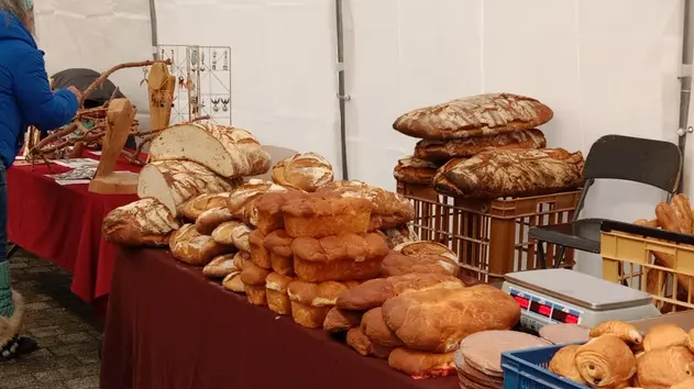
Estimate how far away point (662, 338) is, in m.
1.929
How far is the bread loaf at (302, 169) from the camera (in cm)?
297.3
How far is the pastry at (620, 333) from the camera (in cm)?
201.6
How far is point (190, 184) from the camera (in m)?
3.530
